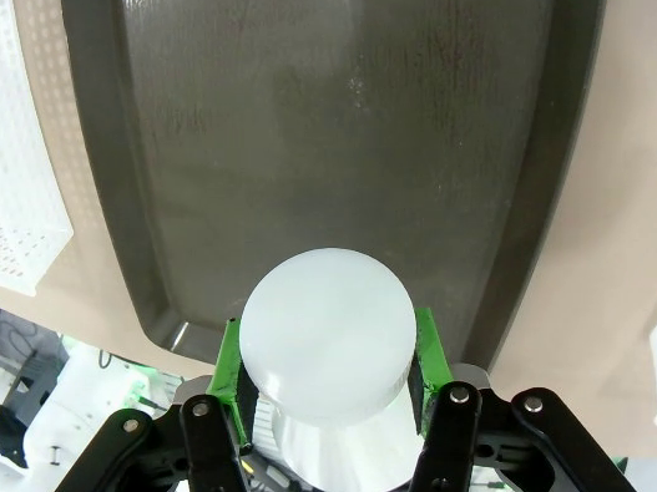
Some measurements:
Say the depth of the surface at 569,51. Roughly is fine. approx. 18 cm
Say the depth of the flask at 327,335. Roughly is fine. approx. 12 cm
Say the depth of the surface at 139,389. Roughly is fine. approx. 74 cm
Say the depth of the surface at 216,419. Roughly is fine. approx. 10 cm
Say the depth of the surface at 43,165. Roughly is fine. approx. 31 cm
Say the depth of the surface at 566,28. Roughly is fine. approx. 17 cm
